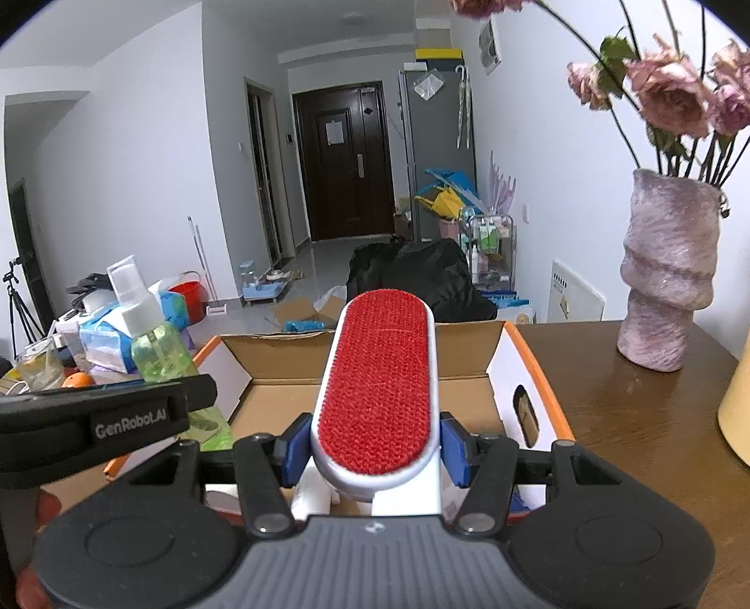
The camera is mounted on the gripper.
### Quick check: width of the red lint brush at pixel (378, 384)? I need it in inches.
Around 1.9 in across.

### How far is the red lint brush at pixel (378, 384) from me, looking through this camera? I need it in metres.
Its depth is about 0.138 m.

